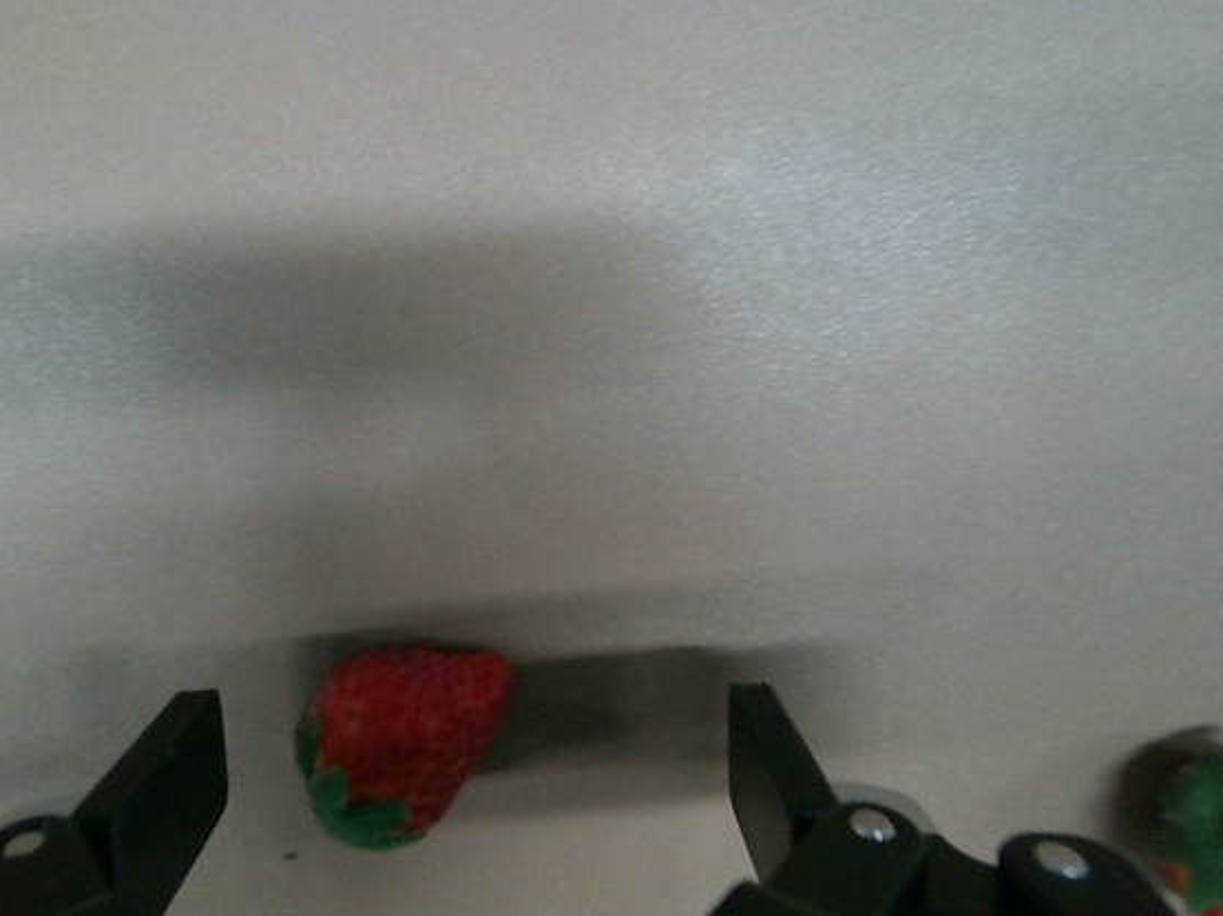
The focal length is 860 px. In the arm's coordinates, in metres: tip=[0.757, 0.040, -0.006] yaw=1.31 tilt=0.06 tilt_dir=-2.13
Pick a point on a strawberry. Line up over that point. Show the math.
Strawberry: pixel (399, 726)
Spot straight below the gripper: (477, 700)
Offset right in the picture ≈ -0.010 m
Offset up in the picture ≈ 0.007 m, after correcting for the viewing angle (in raw pixels, the point is below the landing spot)
Picture right, in the arm's axes = (cos(yaw), sin(yaw)) = (cos(1.31), sin(1.31)) = (0.258, 0.966)
Picture up, in the arm's axes = (-sin(yaw), cos(yaw)) = (-0.966, 0.258)
Move = offset right * picture right + offset up * picture up = -0.010 * (0.258, 0.966) + 0.007 * (-0.966, 0.258) = (-0.009, -0.008) m
New position = tip + move = (0.757, 0.040) + (-0.009, -0.008) = (0.748, 0.032) m
Length of the move = sqrt((-0.009)^2 + (-0.008)^2) = 0.012 m
Lined up to begin with (within 0.02 m)? 0.012 < 0.02, so yes
